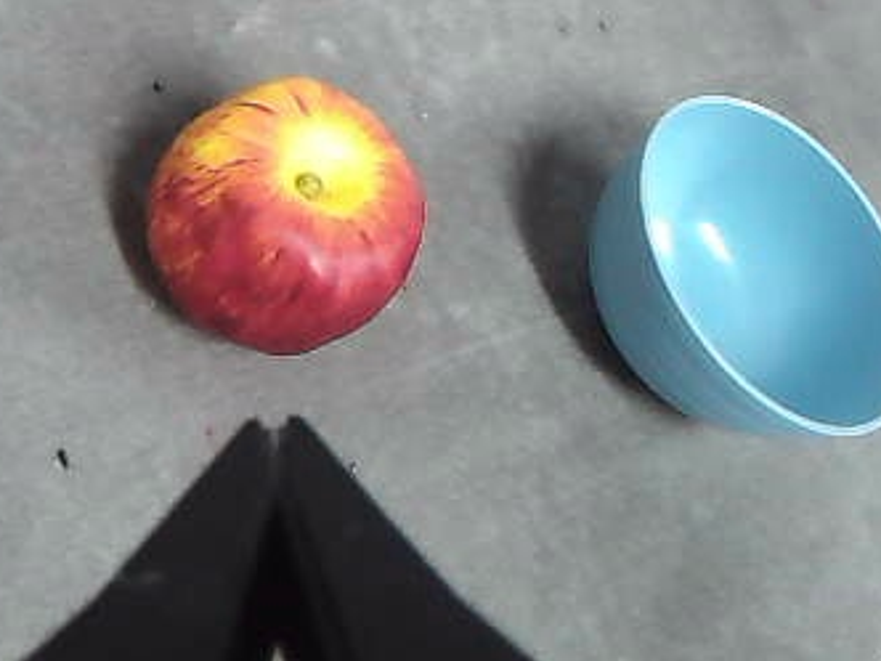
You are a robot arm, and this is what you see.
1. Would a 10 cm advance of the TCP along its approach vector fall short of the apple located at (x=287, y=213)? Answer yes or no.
yes
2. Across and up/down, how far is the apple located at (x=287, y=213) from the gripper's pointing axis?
2 mm right and 50 mm down
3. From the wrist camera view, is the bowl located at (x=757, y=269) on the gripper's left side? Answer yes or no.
no
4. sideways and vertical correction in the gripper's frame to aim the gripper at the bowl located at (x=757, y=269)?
183 mm right and 130 mm down
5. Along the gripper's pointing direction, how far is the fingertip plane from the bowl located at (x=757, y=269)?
314 mm
